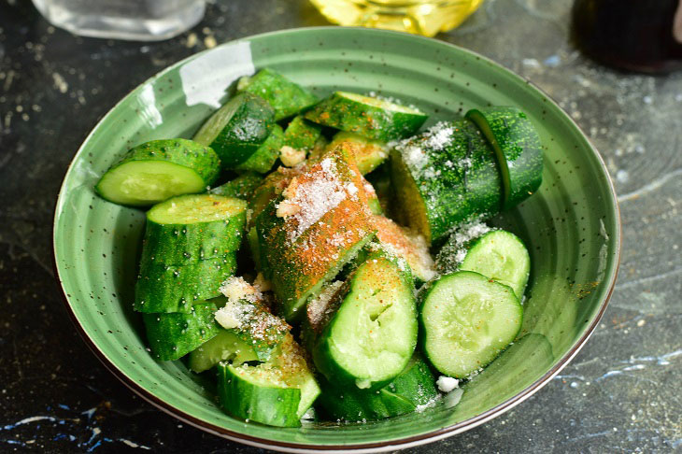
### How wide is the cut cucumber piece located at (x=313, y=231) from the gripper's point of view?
3.4 cm.

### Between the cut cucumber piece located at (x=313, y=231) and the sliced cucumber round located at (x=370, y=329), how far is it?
4.1 cm.

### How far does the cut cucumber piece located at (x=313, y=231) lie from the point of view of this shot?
34.2 cm.

